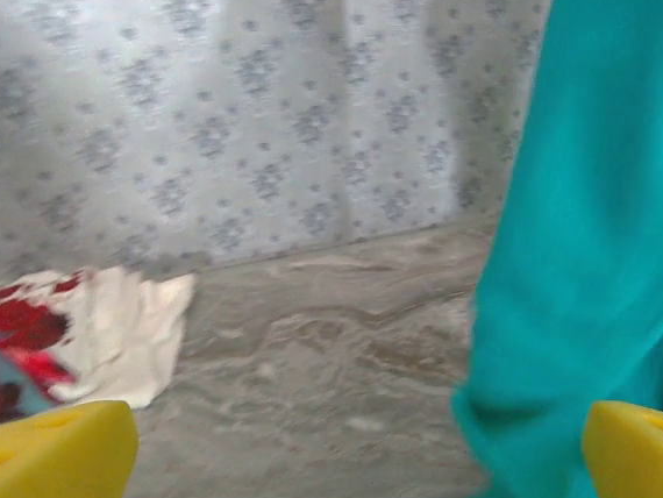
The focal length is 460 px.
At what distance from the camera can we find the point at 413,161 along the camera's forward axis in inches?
23.96

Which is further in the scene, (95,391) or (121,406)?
(95,391)

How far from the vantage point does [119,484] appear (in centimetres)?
9.1

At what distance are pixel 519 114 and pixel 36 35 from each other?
561mm

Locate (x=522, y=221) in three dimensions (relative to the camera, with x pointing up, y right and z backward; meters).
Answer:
(0.010, 0.071, -0.167)

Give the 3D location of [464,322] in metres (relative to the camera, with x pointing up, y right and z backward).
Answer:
(-0.081, 0.146, -0.492)

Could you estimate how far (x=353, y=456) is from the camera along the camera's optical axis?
1.216ft

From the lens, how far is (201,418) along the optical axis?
16.00 inches

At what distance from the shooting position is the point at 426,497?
0.340m

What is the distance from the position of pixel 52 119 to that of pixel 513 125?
555mm

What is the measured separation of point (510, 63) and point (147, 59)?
1.406 feet

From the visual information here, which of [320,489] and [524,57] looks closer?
[320,489]

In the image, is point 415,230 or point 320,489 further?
point 415,230

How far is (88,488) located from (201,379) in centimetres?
37.8

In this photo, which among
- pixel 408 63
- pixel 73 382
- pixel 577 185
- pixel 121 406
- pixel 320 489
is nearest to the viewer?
pixel 121 406

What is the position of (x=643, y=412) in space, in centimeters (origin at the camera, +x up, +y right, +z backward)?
(-3.0, 5.7, -8.0)

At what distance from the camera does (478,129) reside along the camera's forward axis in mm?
612

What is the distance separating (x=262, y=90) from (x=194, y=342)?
11.09 inches

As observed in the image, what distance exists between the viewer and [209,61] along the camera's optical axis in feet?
1.562

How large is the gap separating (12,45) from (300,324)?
0.376 m

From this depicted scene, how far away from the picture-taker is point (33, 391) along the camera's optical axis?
1.289ft

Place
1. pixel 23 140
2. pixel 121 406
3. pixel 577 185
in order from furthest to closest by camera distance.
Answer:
pixel 23 140
pixel 577 185
pixel 121 406

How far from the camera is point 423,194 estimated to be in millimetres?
644
